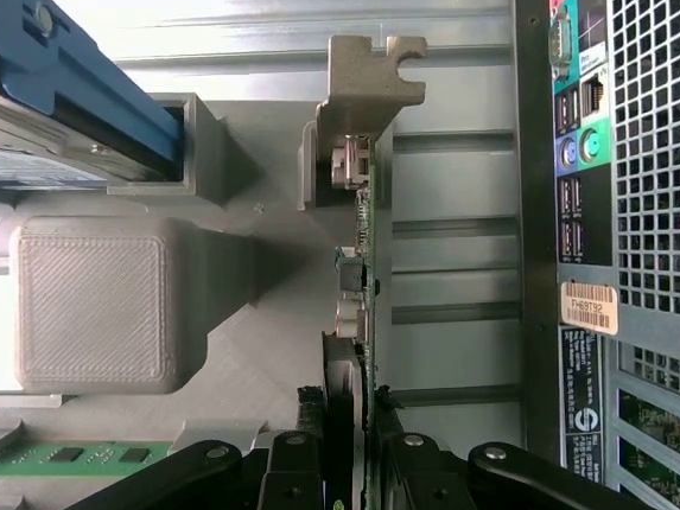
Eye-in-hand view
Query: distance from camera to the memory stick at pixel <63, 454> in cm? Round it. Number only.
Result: 19
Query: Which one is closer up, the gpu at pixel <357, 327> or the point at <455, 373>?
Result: gpu at pixel <357, 327>
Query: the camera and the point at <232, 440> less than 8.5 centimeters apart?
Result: No.
